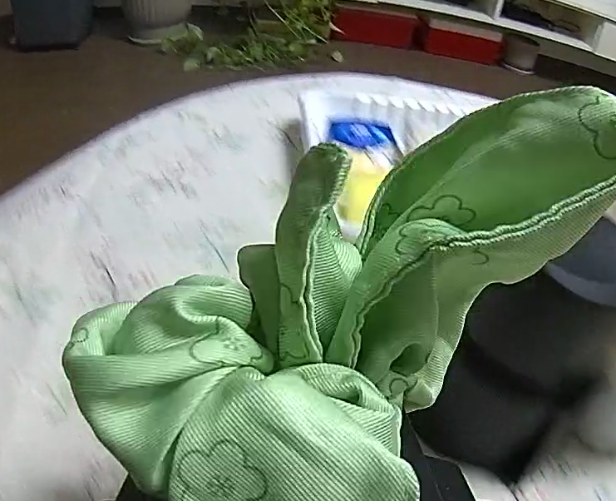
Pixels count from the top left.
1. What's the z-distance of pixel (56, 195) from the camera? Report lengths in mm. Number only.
340
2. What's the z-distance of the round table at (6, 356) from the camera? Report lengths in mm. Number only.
237
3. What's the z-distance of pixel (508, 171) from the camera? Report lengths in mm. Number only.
85
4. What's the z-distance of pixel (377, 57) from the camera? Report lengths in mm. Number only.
1850
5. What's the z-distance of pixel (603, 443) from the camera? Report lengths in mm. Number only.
231
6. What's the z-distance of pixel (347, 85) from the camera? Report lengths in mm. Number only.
532
